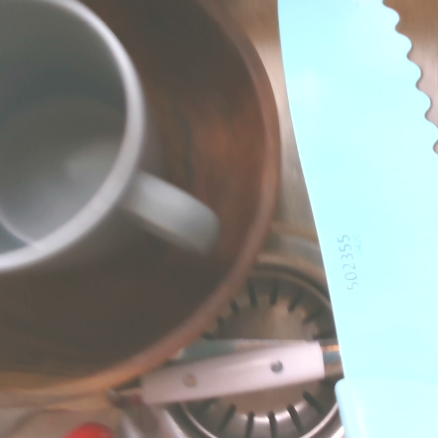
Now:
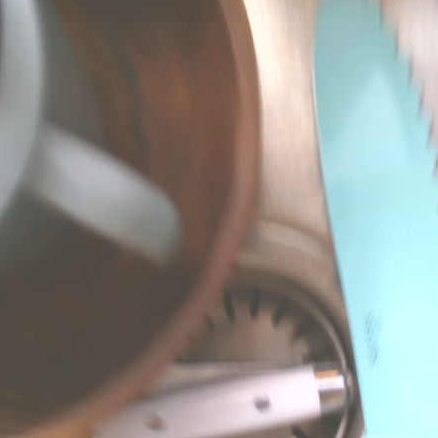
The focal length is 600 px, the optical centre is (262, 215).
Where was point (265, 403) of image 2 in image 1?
[279, 367]
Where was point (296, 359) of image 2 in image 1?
[307, 337]
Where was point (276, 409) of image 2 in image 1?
[288, 371]
